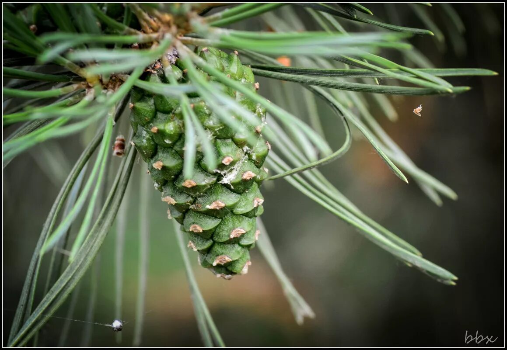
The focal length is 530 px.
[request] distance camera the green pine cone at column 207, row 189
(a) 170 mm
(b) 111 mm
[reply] (b)
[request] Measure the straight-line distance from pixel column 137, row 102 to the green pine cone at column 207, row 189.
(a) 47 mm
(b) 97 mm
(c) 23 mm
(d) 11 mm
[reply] (c)
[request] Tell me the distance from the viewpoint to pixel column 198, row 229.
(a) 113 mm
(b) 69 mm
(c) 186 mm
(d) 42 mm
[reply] (a)
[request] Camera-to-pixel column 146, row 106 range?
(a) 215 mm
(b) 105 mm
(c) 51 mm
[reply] (b)
